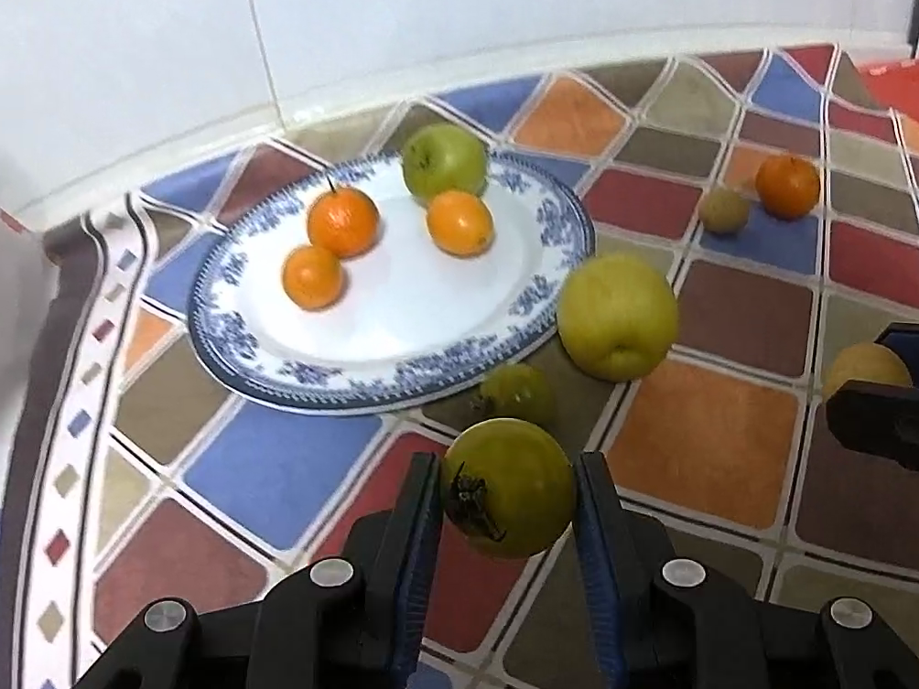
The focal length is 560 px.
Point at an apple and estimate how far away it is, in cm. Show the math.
Location: (616, 304)
Endpoints: (617, 253), (617, 381)
Size in pixels = 381 - 253 = 128 px
Real size: about 4.9 cm
Depth = focal length * real size / size in pixels = 560 * 4.9 / 128 = 21.4 cm
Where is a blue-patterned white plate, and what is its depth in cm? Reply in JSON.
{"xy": [423, 320], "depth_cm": 26.2}
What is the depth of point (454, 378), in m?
0.22
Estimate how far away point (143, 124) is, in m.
0.32
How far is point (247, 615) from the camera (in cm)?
7.4
